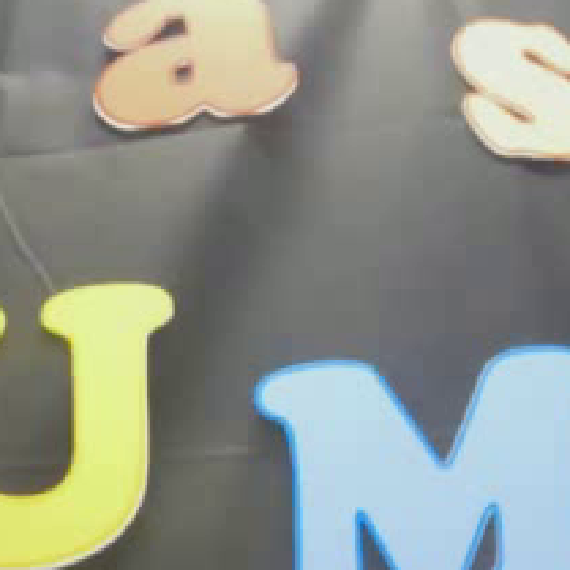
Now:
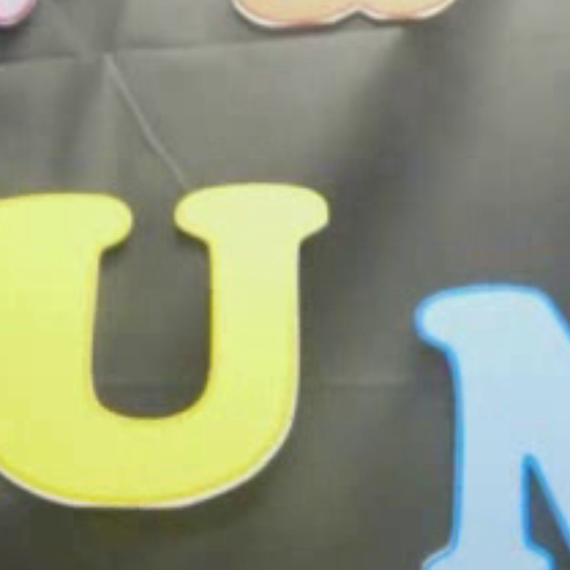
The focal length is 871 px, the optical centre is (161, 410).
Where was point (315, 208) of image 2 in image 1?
[161, 303]
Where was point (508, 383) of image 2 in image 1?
[340, 449]
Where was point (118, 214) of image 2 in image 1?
out of view
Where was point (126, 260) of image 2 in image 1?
[2, 357]
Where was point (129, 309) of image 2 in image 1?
[6, 400]
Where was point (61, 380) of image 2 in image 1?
out of view
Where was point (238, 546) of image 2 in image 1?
out of view
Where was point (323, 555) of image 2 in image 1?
out of view
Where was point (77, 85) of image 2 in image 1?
out of view
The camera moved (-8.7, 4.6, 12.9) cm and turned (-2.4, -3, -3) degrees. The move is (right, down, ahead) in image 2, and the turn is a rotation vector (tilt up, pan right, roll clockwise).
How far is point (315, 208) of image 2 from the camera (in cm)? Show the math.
Match in image 1: (161, 303)
Lens distortion: too large to triangulate
Depth ~ 81.0 cm
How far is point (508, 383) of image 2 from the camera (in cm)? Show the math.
Match in image 1: (340, 449)
Lens distortion: too large to triangulate
Depth ~ 74.8 cm
